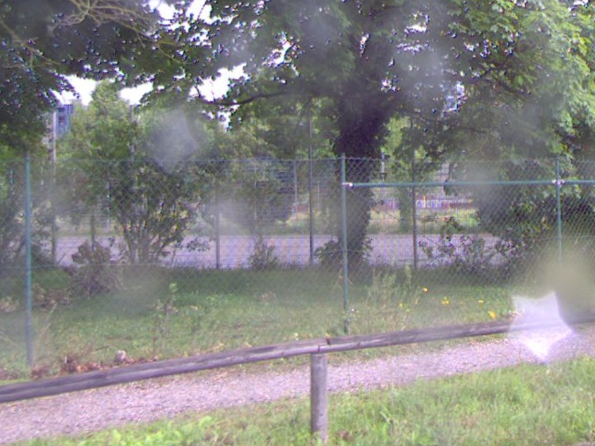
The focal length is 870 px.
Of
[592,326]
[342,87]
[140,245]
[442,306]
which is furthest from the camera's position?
[140,245]

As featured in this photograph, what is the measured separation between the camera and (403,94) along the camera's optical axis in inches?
646

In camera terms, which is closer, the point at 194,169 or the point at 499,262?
the point at 499,262

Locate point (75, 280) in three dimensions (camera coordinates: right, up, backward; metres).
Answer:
(-3.68, -0.89, -14.86)

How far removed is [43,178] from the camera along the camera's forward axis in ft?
73.8

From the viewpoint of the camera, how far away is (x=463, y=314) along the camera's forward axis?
9.20 meters

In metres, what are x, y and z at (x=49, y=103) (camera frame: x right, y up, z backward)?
(-5.40, 2.53, -19.24)

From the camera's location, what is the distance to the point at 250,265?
59.1 feet

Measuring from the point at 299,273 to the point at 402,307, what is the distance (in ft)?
16.1

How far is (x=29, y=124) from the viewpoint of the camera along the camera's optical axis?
19545 millimetres

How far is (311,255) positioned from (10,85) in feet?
22.5

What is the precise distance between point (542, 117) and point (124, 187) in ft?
33.8

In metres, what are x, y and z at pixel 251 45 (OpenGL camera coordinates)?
(-0.95, 3.59, -18.13)

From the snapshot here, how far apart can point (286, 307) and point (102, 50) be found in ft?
23.7

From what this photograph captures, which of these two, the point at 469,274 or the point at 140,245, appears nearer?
the point at 469,274

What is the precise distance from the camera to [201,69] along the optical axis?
18181mm

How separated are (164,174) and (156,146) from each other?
5.51ft

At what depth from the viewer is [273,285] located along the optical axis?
13.8m

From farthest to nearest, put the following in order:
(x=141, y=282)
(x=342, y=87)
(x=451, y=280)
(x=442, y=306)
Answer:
(x=342, y=87), (x=141, y=282), (x=451, y=280), (x=442, y=306)

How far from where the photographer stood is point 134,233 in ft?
64.8

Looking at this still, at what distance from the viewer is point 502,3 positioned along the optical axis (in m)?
10.9

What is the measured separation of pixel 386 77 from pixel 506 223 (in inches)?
145

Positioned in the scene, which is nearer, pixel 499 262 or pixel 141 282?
pixel 141 282
